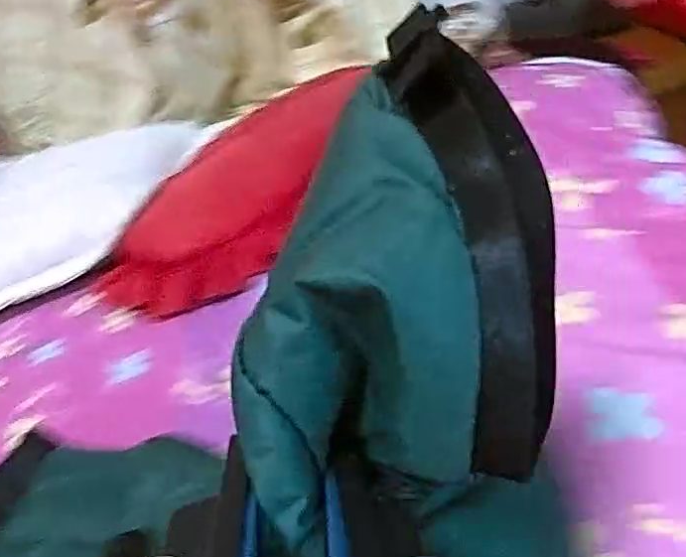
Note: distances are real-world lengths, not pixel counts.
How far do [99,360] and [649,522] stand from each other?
1.485 feet

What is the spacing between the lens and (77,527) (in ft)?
0.986

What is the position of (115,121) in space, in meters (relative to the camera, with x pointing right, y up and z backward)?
(-0.370, 0.262, -0.930)

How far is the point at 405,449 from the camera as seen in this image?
10.4cm

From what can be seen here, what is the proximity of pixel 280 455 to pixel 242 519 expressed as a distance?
0.015m

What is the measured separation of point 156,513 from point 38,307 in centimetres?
46.5

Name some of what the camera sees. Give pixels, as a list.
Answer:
- lifted sleeve cuff (388, 255)

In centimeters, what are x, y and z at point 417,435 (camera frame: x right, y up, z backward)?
(1.3, -2.7, -10.4)

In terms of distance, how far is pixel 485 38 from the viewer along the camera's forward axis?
0.808 metres

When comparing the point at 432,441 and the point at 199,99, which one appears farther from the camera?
the point at 199,99

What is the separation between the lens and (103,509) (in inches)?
11.98

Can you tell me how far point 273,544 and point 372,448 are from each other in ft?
0.080

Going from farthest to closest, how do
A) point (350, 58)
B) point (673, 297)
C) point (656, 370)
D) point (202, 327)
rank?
1. point (350, 58)
2. point (202, 327)
3. point (673, 297)
4. point (656, 370)

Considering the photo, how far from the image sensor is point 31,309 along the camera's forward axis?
0.660m

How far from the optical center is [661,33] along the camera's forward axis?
837mm

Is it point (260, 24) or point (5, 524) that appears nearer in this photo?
point (5, 524)

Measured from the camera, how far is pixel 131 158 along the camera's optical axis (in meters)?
0.749

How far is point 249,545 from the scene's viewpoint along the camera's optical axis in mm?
83
